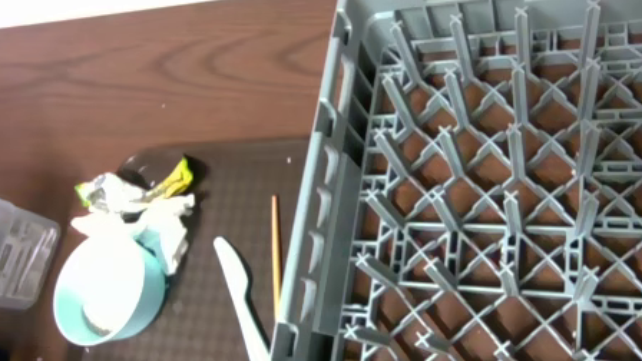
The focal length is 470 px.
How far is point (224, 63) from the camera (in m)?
0.589
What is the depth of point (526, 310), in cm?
38.3
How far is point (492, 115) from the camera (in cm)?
44.2
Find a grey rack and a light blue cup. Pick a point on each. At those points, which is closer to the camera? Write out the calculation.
Grey rack: at (593, 161), depth: about 36.4 cm
Light blue cup: at (109, 261), depth: about 51.1 cm
Comparison: 36.4 < 51.1
Answer: grey rack
